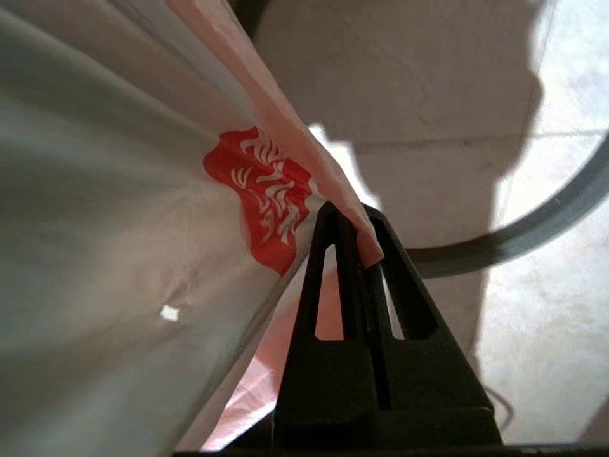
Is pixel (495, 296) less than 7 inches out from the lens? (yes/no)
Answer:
no
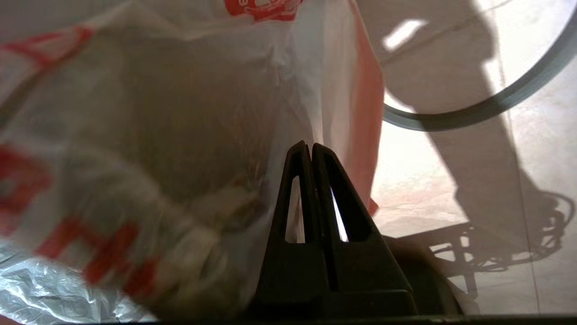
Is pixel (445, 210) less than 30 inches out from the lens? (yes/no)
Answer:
yes
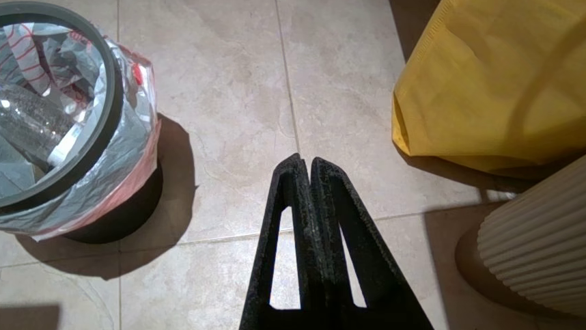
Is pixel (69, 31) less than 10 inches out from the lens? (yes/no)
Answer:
no
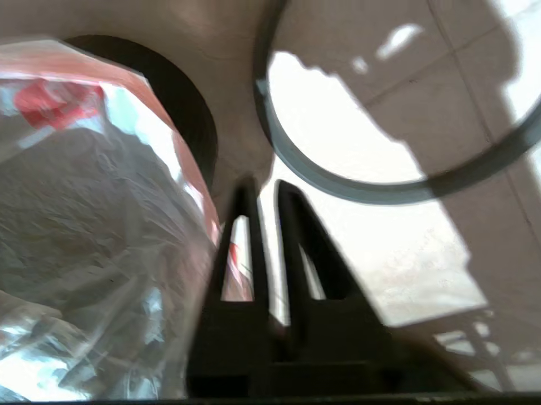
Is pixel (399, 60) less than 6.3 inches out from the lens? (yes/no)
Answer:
no
